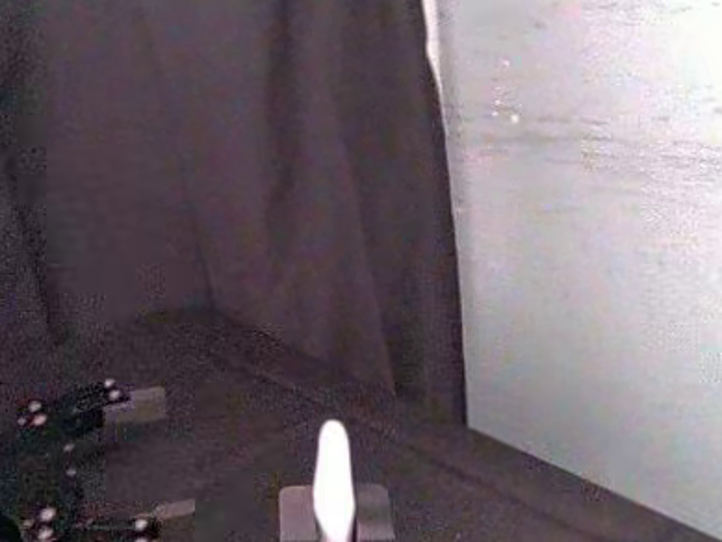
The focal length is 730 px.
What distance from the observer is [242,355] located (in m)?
0.727

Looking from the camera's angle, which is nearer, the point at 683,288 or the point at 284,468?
the point at 284,468

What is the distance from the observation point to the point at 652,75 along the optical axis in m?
0.693

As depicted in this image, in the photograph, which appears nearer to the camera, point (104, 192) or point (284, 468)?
point (284, 468)

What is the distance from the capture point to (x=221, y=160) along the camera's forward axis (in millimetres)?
828

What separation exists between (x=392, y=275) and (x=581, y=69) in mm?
324

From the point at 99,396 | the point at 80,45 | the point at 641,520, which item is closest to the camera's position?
the point at 99,396

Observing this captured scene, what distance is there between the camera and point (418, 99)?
843 millimetres

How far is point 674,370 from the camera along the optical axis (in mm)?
772

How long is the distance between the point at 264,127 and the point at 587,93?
34.6 cm

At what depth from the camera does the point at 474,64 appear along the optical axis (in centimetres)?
83.2

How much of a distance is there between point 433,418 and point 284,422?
11.9 cm

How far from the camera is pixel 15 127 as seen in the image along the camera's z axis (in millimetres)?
704

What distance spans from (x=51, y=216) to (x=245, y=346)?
0.254 metres

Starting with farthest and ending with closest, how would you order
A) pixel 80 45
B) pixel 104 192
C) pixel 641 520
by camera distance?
pixel 104 192 > pixel 80 45 > pixel 641 520

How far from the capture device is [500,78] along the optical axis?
0.814 m

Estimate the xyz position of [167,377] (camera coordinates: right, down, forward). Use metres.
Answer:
(-0.186, 0.103, 0.695)

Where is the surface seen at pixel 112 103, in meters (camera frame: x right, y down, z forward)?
(-0.266, -0.180, 0.752)

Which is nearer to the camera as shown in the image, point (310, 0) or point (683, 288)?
point (683, 288)

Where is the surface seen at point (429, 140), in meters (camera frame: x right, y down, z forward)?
(0.078, -0.153, 0.856)

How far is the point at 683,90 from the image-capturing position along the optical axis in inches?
26.64

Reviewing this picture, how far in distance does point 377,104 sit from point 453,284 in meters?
0.240

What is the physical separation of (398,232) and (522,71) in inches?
9.22
